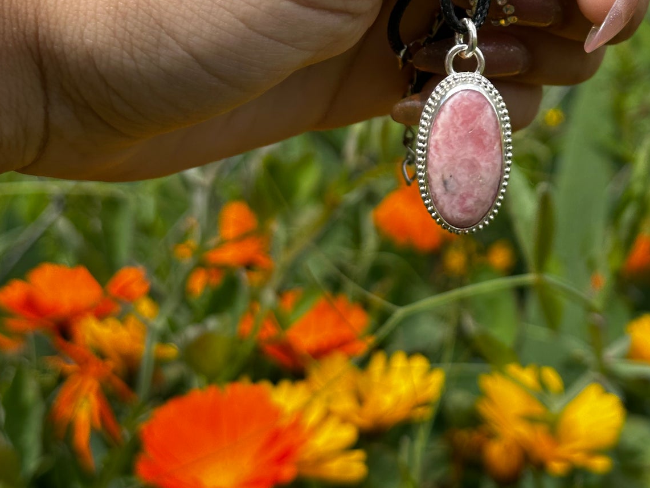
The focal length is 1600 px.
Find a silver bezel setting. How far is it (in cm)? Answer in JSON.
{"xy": [424, 137], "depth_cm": 32.4}
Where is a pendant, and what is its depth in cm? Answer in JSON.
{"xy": [464, 145], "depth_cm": 32.1}
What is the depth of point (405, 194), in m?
0.480
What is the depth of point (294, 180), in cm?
44.3
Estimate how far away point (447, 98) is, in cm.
32.4
